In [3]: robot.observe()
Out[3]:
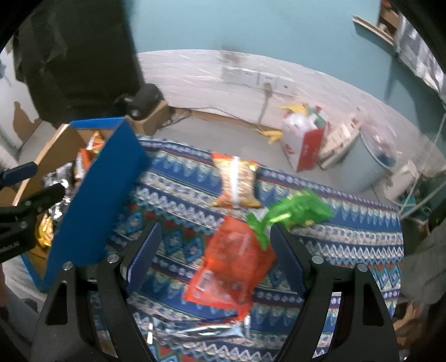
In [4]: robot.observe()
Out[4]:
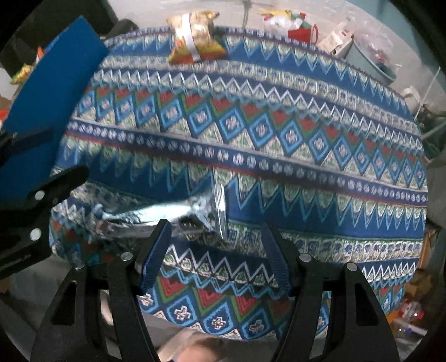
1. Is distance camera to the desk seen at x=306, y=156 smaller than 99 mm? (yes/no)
No.
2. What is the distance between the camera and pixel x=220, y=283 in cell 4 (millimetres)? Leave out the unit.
140
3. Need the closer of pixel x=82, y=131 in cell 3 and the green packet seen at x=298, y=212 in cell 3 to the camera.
green packet seen at x=298, y=212 in cell 3
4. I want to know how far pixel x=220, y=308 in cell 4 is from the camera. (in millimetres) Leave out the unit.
128
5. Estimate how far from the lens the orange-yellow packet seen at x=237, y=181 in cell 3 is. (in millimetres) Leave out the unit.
250
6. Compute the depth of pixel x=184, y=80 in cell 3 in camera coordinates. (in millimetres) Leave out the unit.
793
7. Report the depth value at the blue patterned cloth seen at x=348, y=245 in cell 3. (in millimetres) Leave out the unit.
235
